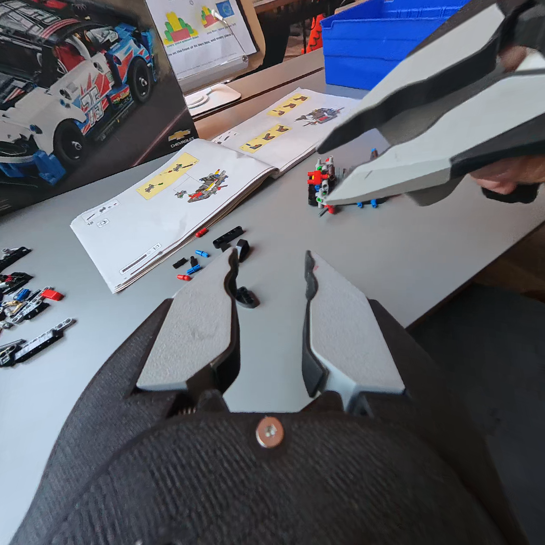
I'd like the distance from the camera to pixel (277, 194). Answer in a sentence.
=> Looking through the camera, pixel (277, 194) is about 31.2 cm away.
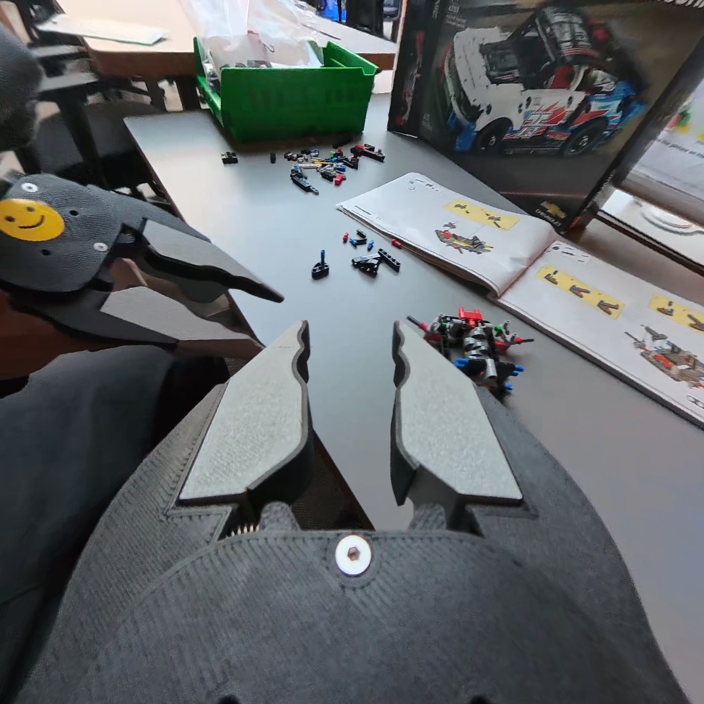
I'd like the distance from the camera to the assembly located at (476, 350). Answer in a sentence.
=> Looking through the camera, the assembly located at (476, 350) is about 26.5 cm away.
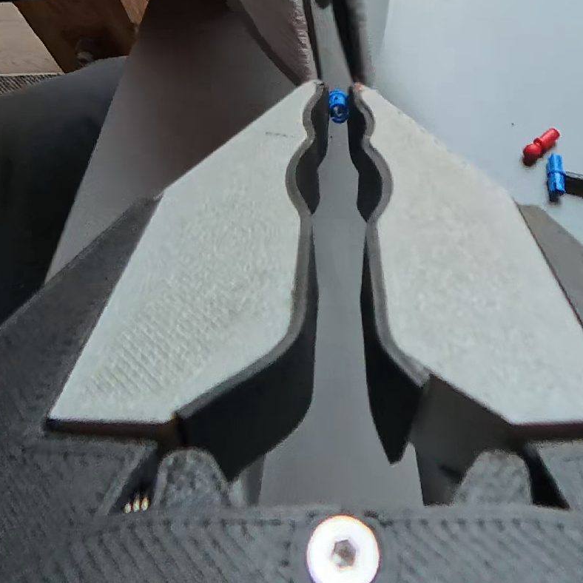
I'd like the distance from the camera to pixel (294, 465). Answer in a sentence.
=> Looking through the camera, pixel (294, 465) is about 17.9 cm away.
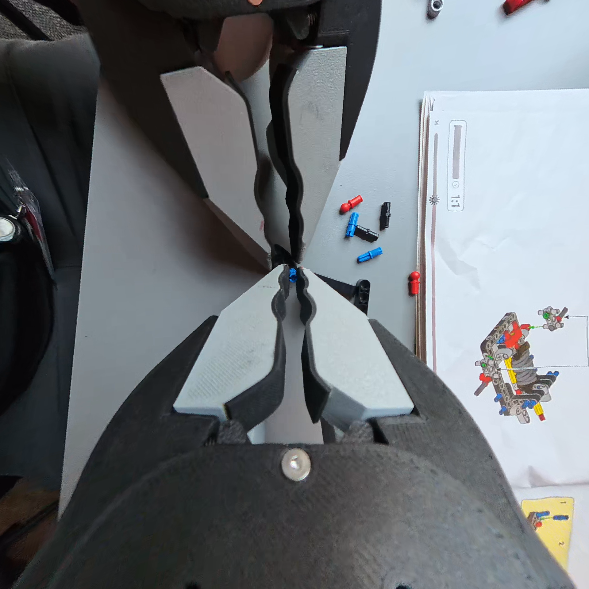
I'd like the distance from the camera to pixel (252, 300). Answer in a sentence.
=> Looking through the camera, pixel (252, 300) is about 10.5 cm away.
